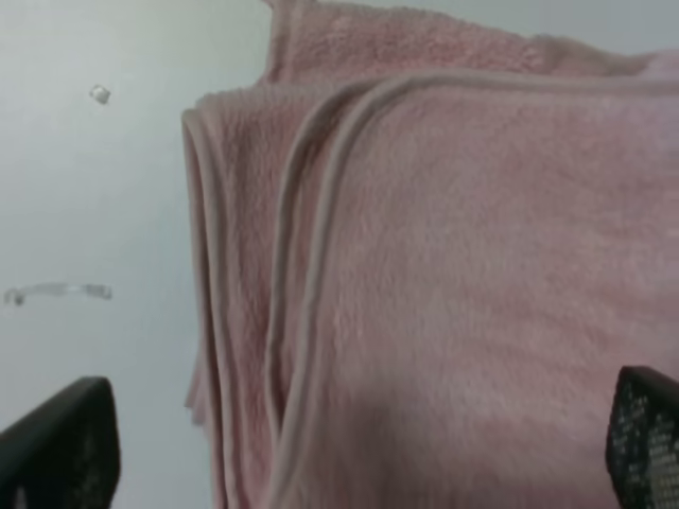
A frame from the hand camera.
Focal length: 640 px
Guess how far point x=53, y=170 is from the lens. I need it in inches.
Answer: 9.8
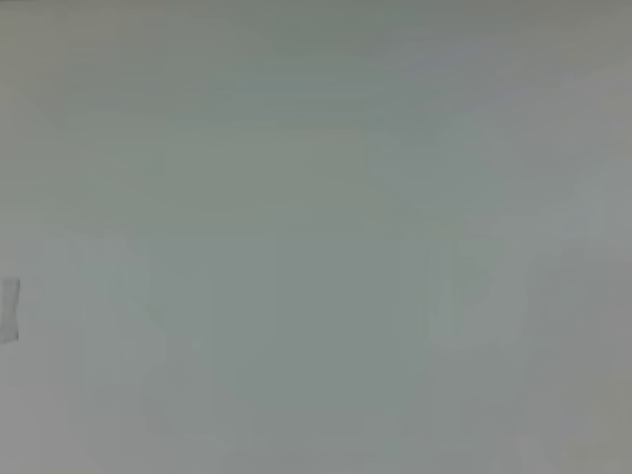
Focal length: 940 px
Guess how far point x=107, y=242 is from the lens. I need it in inches.
Answer: 19.7
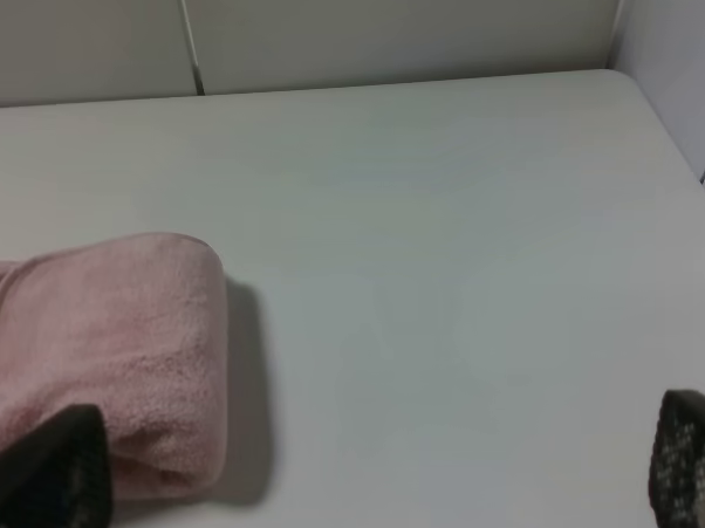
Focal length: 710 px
Guess how far point x=253, y=324 is from the lens. I need it in inches.
Answer: 18.8
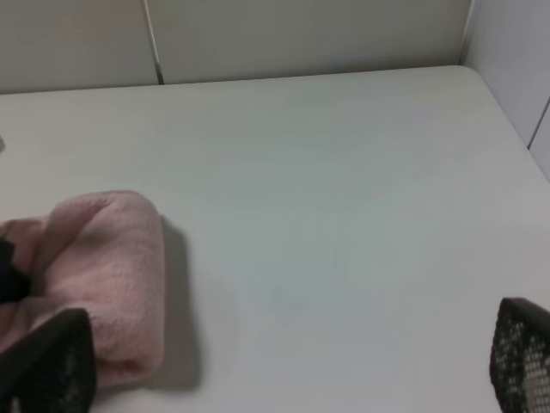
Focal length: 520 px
Guess how far point x=412, y=196 is from the lens. I need it in inches.
Answer: 20.8
